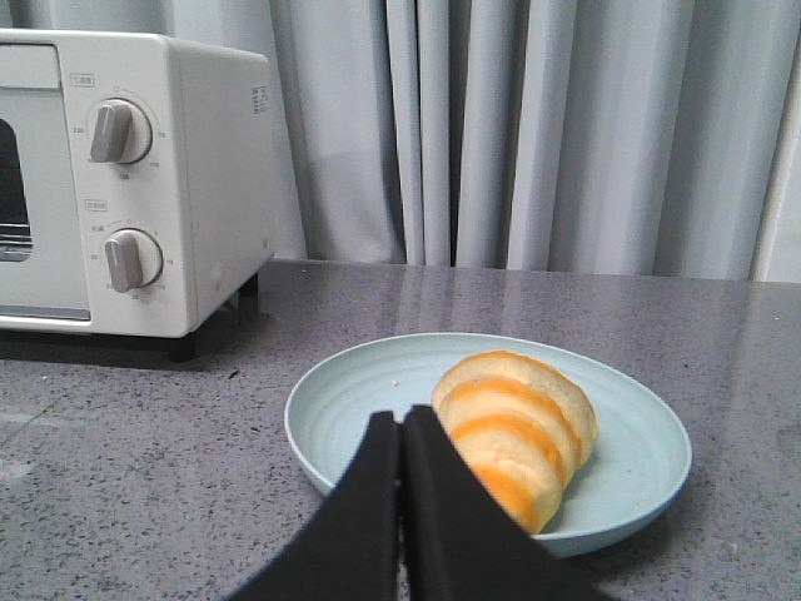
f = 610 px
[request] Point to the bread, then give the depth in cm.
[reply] (520, 432), 27.0 cm
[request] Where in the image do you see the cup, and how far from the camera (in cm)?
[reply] The camera can't see the cup from here.
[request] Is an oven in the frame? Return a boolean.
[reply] True
